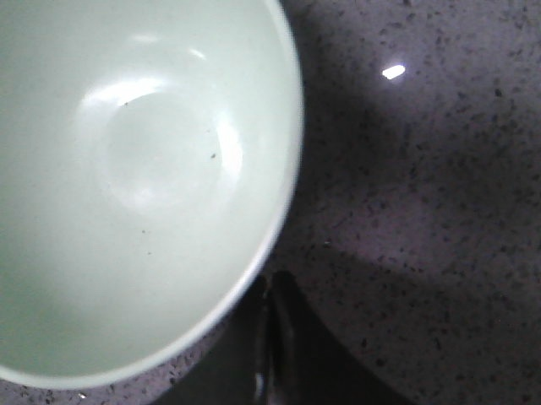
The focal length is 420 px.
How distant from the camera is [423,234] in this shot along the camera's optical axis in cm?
13.9

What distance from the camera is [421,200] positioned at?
0.140 metres

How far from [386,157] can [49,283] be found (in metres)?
0.121

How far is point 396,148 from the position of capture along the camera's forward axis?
0.471ft

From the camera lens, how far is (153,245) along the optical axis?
15.2 cm

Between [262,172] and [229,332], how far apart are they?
0.200 ft

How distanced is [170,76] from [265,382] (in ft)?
0.399

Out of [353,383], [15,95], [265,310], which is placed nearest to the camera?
[353,383]

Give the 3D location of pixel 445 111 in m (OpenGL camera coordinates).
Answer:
(0.060, 0.027, -0.141)

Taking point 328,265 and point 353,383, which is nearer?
point 353,383

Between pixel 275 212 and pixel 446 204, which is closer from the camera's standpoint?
pixel 275 212

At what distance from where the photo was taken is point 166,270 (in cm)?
14.4

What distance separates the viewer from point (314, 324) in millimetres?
85

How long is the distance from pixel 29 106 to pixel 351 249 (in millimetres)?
129

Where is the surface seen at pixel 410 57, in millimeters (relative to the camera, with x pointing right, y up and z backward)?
(49, 47, -145)

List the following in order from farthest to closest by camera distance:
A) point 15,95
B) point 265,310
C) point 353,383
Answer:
point 15,95
point 265,310
point 353,383

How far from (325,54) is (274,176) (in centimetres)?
6.5

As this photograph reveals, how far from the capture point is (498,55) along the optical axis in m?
0.139

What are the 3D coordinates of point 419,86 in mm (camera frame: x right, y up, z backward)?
(52, 37, -144)

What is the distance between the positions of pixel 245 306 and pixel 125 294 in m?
0.062

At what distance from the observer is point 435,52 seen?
14.4 cm

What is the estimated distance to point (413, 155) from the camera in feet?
0.466

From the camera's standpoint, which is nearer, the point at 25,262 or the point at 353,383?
the point at 353,383
